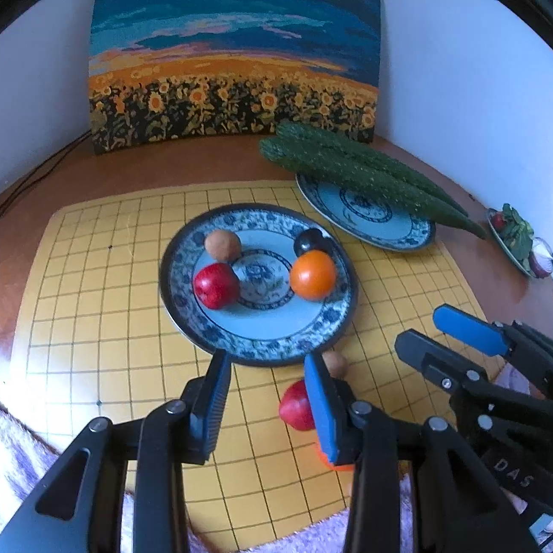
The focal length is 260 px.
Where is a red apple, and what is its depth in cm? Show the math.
Location: (216, 283)
Opposite edges: (196, 296), (236, 276)
Apparent span = √((236 - 196)² + (296 - 276)²) = 45 px
True span ≈ 2.9 cm
Distance from the camera = focal length × true span / apparent span = 260 × 2.9 / 45 = 16.8 cm
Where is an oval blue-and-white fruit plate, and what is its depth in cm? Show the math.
Location: (272, 327)
Opposite edges: (165, 250), (351, 318)
Apparent span = √((351 - 165)² + (318 - 250)²) = 198 px
True span ≈ 14.6 cm
Distance from the camera = focal length × true span / apparent span = 260 × 14.6 / 198 = 19.2 cm
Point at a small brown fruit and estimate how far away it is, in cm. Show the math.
Location: (223, 244)
Opposite edges: (204, 245), (240, 245)
Apparent span = 240 - 204 = 36 px
True span ≈ 2.7 cm
Distance from the camera = focal length × true span / apparent span = 260 × 2.7 / 36 = 19.5 cm
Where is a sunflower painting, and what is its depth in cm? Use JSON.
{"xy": [254, 69], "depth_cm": 28.8}
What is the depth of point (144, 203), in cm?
23.7
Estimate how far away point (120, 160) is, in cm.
28.7
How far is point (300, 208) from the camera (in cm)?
26.0
